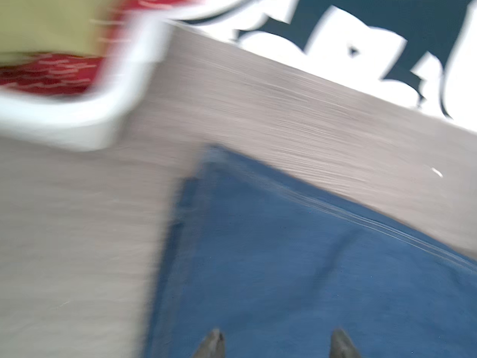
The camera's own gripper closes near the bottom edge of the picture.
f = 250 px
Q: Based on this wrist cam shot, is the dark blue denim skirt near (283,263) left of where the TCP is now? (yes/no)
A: No
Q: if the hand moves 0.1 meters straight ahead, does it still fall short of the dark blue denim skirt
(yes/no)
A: Yes
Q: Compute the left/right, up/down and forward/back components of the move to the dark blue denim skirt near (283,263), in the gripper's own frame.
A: 0.014 meters to the right; 0.084 meters down; 0.148 meters forward
